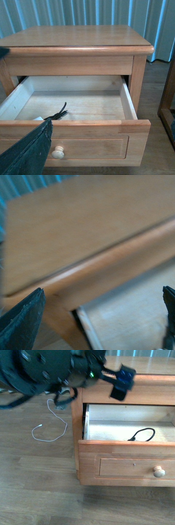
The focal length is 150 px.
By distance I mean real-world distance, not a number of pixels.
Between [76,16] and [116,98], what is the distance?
1174 mm

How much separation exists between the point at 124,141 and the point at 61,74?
26.5 cm

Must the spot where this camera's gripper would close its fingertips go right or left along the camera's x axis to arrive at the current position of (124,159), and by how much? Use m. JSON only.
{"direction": "right", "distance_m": 0.070}

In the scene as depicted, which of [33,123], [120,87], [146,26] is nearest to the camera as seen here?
[33,123]

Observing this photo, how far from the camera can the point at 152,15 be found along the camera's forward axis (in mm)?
1444

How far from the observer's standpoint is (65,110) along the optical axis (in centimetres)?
47.7

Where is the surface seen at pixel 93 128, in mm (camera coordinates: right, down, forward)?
(12, 78, 277)

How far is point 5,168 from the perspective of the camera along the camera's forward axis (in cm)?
5.9

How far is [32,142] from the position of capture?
7.4 centimetres

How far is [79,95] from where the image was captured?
540 millimetres

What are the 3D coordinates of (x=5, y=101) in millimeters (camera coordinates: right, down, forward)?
(-225, 38, 411)

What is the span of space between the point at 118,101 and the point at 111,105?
0.034m

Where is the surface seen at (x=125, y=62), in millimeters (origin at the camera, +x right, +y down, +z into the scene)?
(109, -72, 413)

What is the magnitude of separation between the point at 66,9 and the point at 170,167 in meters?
1.439

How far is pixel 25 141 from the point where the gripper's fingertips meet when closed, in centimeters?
5.2

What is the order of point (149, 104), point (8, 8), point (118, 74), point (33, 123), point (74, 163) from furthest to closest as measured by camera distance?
point (8, 8), point (149, 104), point (118, 74), point (74, 163), point (33, 123)

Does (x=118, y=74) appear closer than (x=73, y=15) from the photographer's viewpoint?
Yes

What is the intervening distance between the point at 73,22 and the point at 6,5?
60.2cm

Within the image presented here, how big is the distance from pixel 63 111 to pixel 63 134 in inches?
7.37

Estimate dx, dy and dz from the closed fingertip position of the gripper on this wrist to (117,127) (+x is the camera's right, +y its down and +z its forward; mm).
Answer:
(42, 52, 172)

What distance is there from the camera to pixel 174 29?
1.446 metres

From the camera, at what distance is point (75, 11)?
138.7cm

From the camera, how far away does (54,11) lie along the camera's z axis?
1.366 metres

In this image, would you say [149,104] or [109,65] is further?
[149,104]

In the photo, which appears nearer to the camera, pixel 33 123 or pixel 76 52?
pixel 33 123

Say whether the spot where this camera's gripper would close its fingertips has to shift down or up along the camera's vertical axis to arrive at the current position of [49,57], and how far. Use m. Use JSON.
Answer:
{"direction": "up", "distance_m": 0.109}

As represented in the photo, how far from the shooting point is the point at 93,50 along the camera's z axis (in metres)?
0.388
